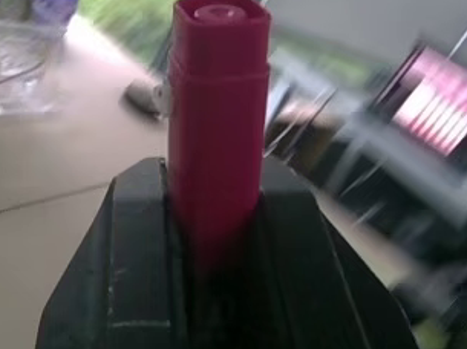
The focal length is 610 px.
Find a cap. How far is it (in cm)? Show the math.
Position in the image: (218, 121)
Opposite edges: (169, 131), (263, 134)
Size in pixels = √((263 − 169)² + (134 − 131)²) = 94 px
Actual size ≈ 1.1 cm
Depth = focal length × actual size / size in pixels = 610 × 1.1 / 94 = 7.1 cm
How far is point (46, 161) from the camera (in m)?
0.441
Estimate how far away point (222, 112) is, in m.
0.069
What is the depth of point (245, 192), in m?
0.073
